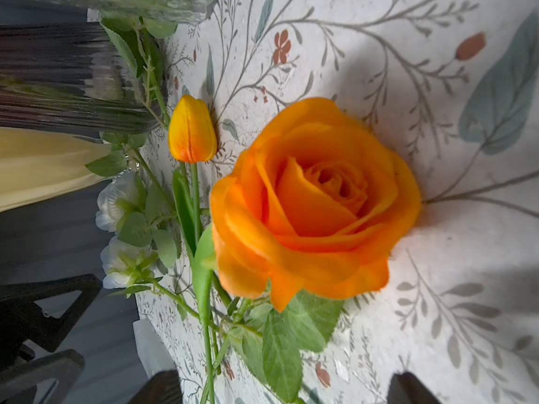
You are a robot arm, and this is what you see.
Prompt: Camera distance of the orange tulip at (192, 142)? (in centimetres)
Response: 22 centimetres.

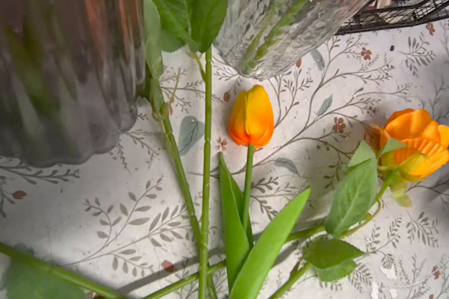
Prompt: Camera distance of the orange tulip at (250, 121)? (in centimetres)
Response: 21 centimetres.

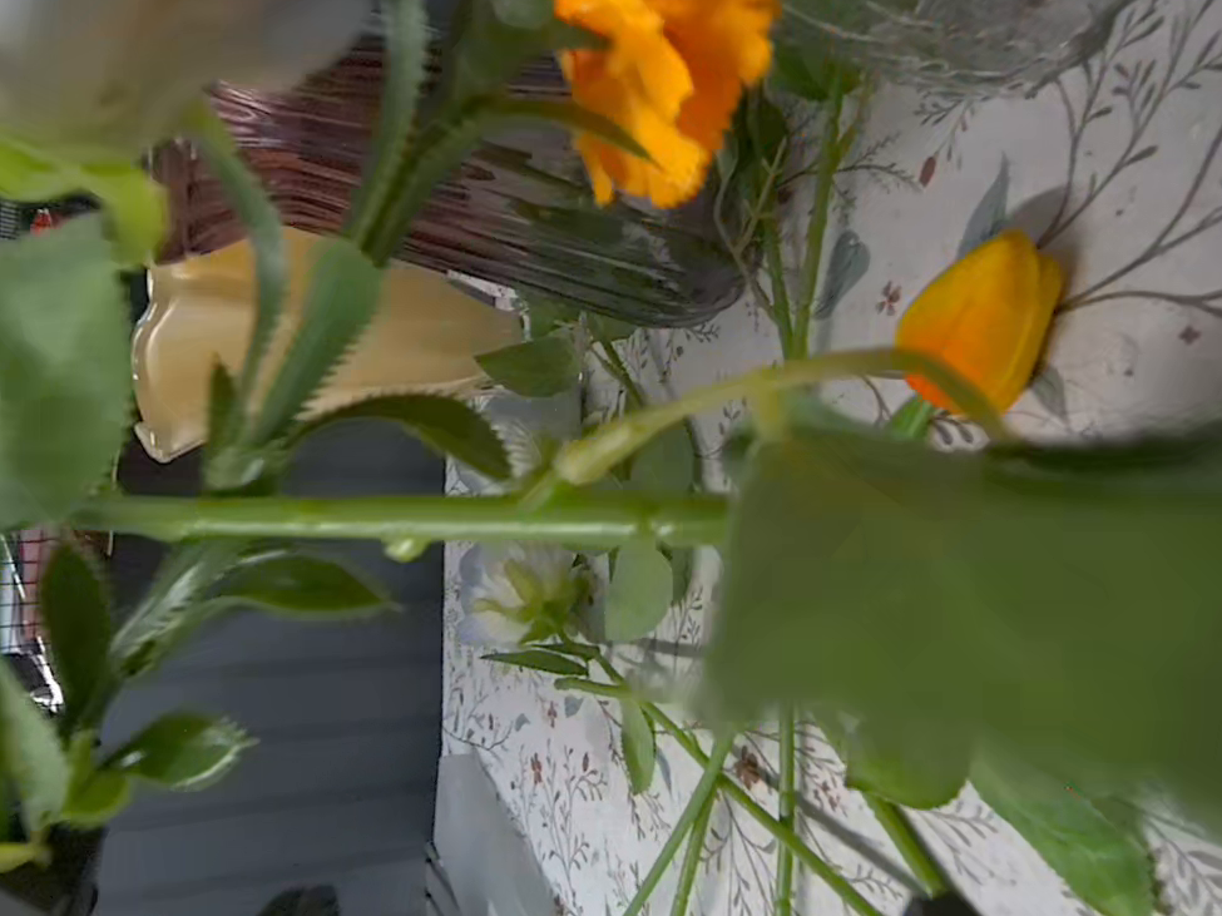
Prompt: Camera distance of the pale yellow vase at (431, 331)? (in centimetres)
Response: 47 centimetres.

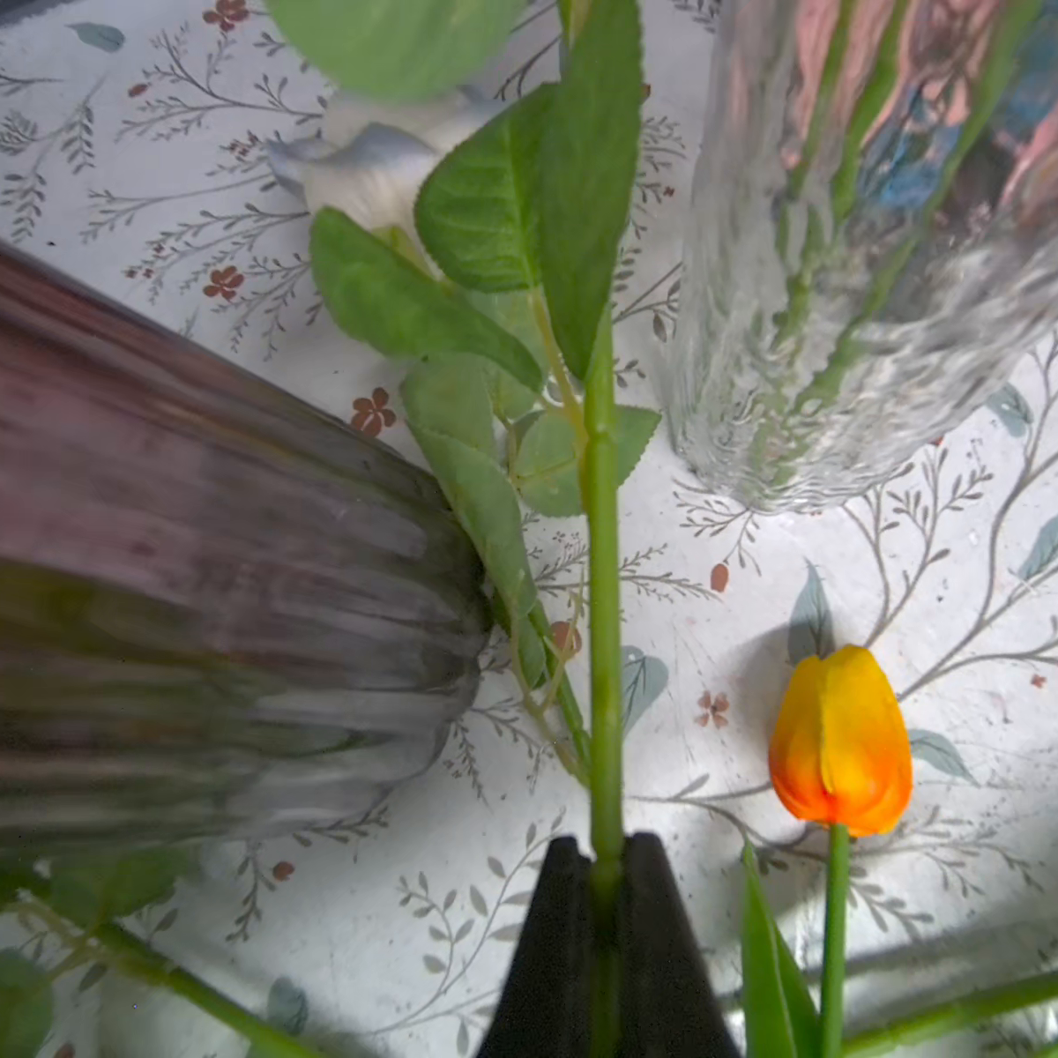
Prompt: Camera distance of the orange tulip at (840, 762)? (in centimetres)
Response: 14 centimetres.

